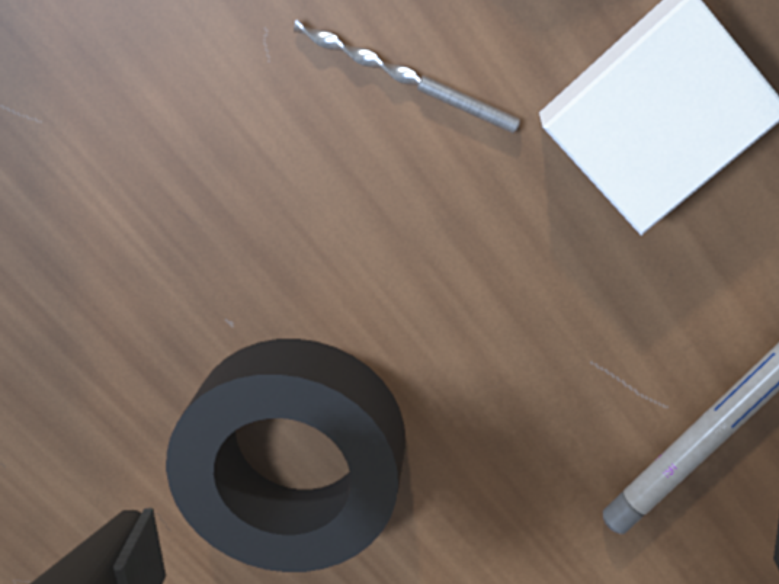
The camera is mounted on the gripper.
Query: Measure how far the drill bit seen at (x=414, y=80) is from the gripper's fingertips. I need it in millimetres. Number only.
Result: 93
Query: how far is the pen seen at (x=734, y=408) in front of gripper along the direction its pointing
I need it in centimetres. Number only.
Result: 5.3
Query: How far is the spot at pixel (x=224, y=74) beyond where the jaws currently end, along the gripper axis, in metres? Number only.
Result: 0.067
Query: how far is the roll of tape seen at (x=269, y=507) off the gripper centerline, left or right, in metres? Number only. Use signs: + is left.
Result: 0.048
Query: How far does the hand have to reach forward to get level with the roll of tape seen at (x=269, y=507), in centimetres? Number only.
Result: 5.5
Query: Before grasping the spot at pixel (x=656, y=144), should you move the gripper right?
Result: Yes
